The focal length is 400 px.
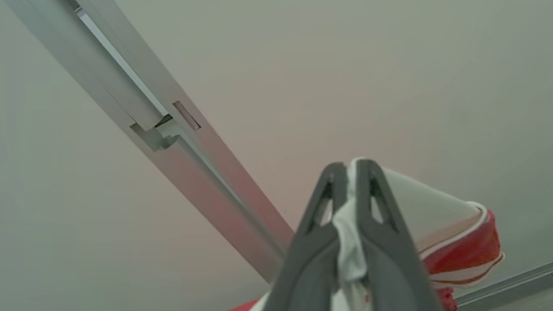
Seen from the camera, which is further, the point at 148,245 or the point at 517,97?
the point at 148,245

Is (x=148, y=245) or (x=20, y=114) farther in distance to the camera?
(x=148, y=245)

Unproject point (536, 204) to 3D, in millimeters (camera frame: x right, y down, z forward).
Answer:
(323, 62, 458)

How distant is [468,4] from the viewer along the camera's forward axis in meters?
0.354

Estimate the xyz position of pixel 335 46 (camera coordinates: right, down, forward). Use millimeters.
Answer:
(58, -108, 388)

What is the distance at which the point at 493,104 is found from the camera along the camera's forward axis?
0.401m

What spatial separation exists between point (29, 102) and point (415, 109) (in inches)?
15.98

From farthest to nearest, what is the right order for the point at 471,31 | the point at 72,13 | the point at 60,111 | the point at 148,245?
the point at 148,245 > the point at 60,111 > the point at 72,13 > the point at 471,31

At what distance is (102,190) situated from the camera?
498 mm

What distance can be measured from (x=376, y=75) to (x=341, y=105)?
49 millimetres

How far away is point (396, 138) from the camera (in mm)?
432

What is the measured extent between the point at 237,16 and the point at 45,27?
18.5 cm

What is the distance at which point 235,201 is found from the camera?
0.495 metres

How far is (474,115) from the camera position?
409 millimetres

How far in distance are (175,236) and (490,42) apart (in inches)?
16.85

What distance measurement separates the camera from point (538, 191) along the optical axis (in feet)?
1.472

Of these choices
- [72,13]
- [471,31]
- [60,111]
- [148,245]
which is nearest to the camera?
[471,31]

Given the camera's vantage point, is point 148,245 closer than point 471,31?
No

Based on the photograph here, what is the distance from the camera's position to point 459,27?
14.39 inches

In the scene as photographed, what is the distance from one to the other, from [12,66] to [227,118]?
217 mm

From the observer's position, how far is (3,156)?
1.593 feet

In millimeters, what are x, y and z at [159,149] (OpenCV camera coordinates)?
(-127, -7, 465)

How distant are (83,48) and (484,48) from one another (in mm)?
398
